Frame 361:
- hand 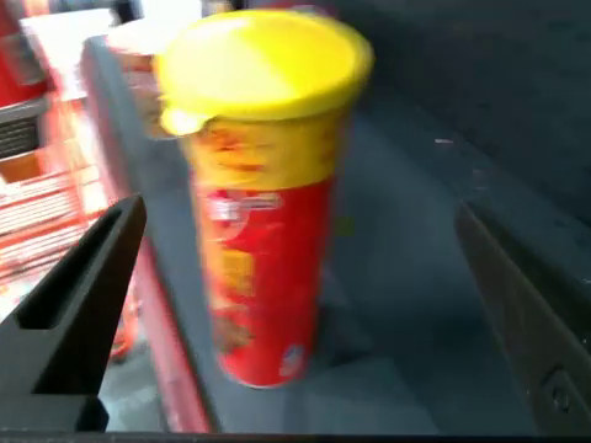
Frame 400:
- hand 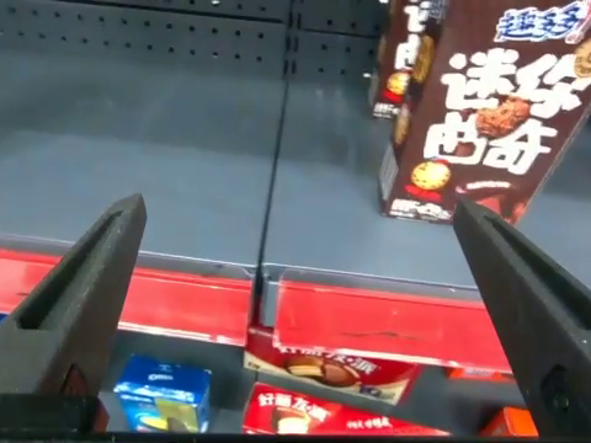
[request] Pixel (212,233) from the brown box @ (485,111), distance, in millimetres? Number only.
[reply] 186
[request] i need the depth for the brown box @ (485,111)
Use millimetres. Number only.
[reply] 244
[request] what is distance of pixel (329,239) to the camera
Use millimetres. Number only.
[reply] 277
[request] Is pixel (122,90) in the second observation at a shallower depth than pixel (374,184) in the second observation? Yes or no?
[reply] no
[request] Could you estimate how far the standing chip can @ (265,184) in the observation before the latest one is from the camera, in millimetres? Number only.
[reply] 150
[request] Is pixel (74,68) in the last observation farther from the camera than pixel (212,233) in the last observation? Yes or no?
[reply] yes
